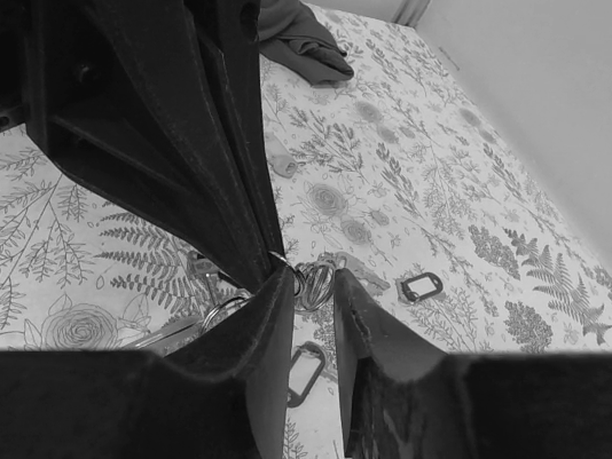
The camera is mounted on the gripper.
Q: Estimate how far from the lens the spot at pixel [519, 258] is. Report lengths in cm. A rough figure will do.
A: About 49 cm
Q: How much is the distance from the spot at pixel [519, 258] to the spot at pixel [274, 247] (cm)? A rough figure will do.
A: About 43 cm
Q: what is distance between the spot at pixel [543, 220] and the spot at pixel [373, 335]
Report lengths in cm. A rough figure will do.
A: About 56 cm
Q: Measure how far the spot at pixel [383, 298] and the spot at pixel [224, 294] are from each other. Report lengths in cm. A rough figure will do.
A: About 14 cm
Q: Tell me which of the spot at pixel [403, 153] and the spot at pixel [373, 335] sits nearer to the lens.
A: The spot at pixel [373, 335]
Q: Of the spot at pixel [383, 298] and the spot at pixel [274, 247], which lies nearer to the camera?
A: The spot at pixel [274, 247]
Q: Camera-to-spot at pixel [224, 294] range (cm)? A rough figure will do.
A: About 32 cm
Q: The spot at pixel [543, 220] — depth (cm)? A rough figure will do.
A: About 57 cm
